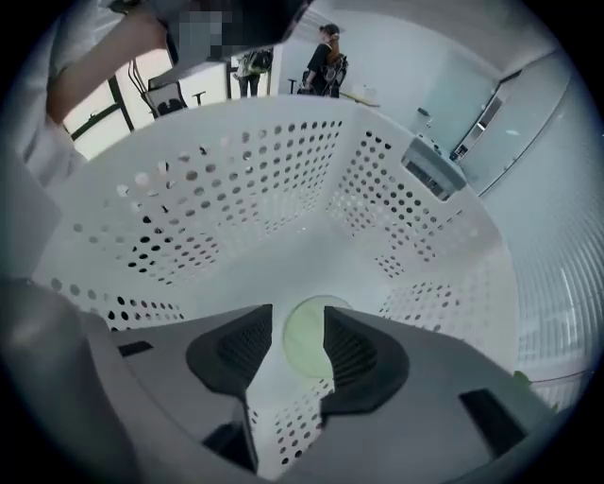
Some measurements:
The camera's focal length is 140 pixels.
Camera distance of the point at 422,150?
972mm
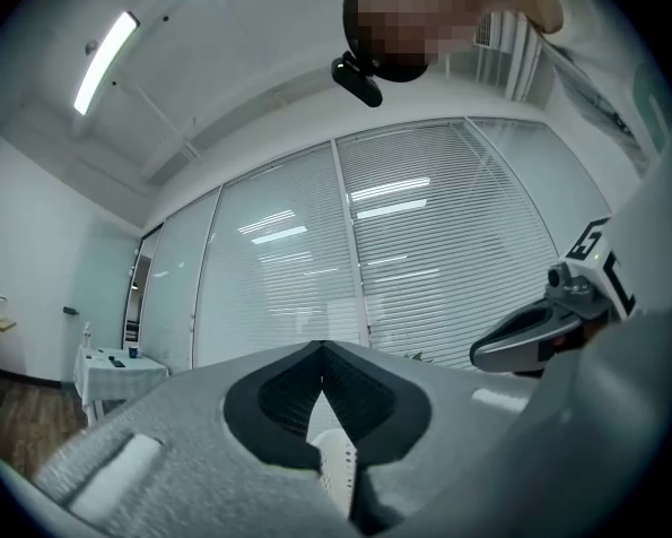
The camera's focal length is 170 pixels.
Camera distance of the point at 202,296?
1023mm
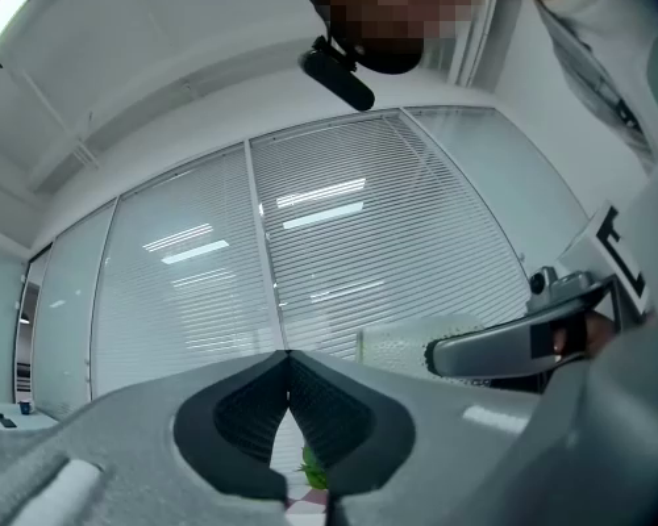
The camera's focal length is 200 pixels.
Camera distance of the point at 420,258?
833mm
